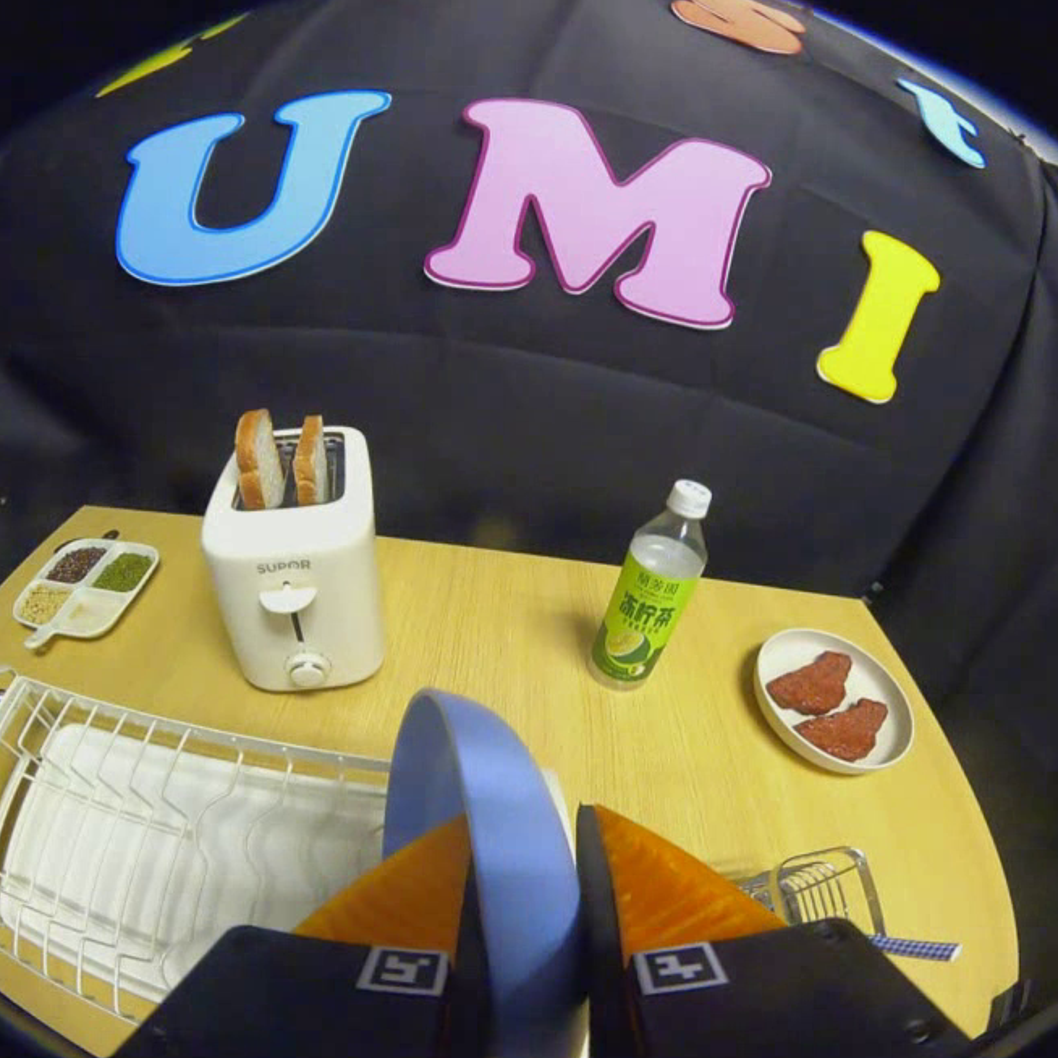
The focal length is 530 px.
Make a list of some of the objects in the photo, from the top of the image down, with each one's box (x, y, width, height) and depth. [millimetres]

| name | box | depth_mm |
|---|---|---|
| yellow letter I | [815, 231, 125, 172] | 536 |
| bread slice | [235, 409, 50, 101] | 320 |
| bread slice | [293, 414, 35, 91] | 329 |
| white toaster | [202, 425, 183, 266] | 305 |
| green plastic bottle | [590, 479, 122, 210] | 367 |
| white plate | [754, 628, 160, 147] | 514 |
| metal wire basket | [738, 846, 223, 115] | 312 |

